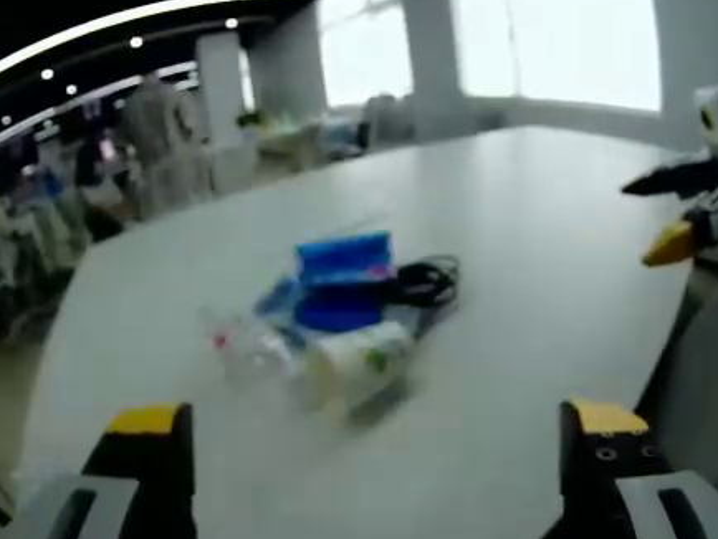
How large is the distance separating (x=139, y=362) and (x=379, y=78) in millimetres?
3905

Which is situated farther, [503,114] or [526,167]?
[503,114]

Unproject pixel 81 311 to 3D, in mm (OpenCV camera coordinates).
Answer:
(-536, 84, 518)

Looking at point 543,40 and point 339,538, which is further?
point 543,40

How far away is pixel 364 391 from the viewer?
0.273 meters

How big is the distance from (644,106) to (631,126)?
18.2cm

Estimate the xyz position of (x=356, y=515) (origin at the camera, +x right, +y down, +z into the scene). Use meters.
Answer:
(-0.003, 0.176, 0.207)

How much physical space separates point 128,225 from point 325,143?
1.872 m

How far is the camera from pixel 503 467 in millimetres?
221

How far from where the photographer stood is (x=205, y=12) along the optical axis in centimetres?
380.6

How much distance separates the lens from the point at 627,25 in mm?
1345

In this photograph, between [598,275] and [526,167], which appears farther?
[526,167]

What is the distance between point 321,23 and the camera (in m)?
3.890

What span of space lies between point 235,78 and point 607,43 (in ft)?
17.068

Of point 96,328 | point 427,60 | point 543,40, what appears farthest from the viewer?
point 427,60

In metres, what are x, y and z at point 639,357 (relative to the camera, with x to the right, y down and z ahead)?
(0.291, 0.095, 0.271)

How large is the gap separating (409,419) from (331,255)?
24.0 centimetres

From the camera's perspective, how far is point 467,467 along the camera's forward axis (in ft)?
0.752

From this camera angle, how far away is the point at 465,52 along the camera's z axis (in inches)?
98.60

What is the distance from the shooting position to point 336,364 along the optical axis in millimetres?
266

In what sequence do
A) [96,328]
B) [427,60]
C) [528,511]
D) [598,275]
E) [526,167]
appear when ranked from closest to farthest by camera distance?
[528,511]
[598,275]
[96,328]
[526,167]
[427,60]

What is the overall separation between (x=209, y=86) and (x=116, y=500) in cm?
581.2

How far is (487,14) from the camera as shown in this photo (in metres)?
2.169
